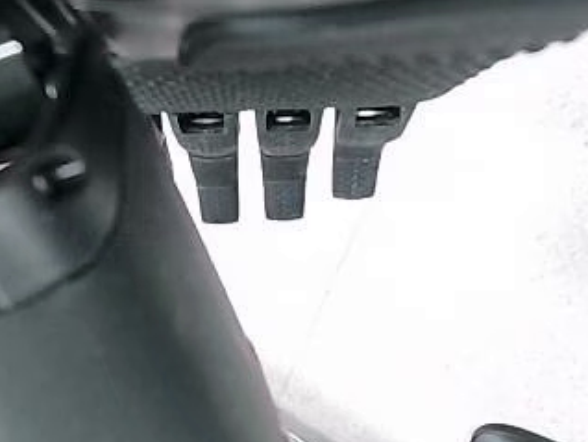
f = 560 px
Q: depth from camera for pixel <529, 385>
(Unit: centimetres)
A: Around 58.8 cm.
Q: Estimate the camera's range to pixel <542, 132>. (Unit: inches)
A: Close to 22.4 in.
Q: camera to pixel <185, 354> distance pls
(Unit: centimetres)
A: Maybe 5.8 cm.
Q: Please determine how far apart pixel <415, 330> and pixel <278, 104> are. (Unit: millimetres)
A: Close to 559 mm.
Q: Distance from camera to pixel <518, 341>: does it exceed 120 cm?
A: no
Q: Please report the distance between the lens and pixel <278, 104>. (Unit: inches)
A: The depth is 3.8 in.
